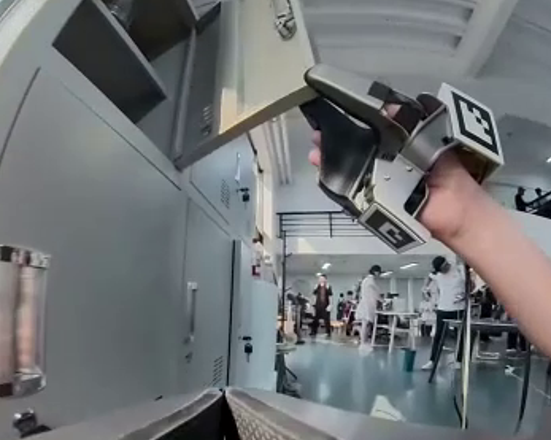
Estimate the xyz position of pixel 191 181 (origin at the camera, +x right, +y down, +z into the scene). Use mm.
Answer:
(-148, -73, 419)

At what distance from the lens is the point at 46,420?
0.085 m

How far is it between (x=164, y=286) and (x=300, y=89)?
29.1 centimetres

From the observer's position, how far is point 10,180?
0.340ft

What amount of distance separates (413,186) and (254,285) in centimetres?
82.9

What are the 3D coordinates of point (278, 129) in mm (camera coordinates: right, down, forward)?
(110, -1984, 5366)

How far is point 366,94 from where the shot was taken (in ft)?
0.708

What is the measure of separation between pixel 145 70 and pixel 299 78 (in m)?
0.313

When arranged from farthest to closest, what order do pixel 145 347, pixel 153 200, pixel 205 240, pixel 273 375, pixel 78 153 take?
pixel 273 375
pixel 205 240
pixel 153 200
pixel 145 347
pixel 78 153

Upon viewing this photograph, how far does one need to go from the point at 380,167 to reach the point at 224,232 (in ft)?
1.491

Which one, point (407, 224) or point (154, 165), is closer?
point (407, 224)

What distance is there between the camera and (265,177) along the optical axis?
20.467ft

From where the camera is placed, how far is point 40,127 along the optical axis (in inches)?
5.16

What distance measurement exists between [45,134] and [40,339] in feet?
0.534

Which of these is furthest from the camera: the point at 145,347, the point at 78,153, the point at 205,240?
the point at 205,240

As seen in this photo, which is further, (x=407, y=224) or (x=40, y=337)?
(x=407, y=224)

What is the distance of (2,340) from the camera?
7.6cm

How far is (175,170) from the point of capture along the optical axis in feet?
1.183

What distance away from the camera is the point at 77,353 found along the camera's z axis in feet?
0.442

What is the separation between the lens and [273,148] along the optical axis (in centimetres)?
581.1

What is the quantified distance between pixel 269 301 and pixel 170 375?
892 mm

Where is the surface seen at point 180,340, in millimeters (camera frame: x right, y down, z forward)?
(-145, 188, 320)

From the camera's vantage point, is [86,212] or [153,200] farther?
[153,200]
